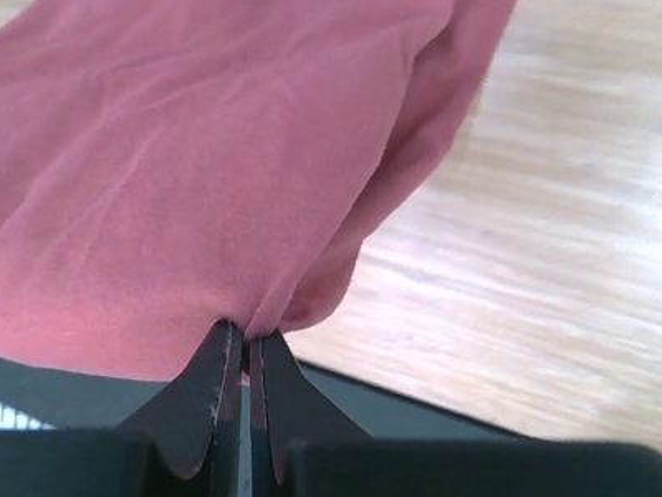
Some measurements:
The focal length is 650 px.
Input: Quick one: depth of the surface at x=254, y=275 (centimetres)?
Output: 15.0
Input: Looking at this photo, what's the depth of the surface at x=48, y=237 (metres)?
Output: 0.174
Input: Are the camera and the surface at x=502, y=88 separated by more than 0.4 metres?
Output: no
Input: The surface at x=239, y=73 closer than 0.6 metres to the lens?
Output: yes
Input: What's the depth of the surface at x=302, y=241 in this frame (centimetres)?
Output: 15.8
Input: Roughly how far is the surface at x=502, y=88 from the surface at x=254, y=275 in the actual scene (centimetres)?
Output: 18.8
